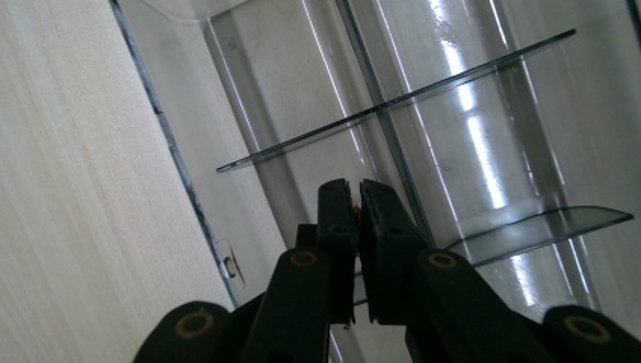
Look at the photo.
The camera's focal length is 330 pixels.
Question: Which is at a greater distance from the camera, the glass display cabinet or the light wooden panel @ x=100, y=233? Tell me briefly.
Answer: The light wooden panel is more distant.

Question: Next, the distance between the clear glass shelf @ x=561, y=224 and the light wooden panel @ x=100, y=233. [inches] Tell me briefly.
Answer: approx 7.7in

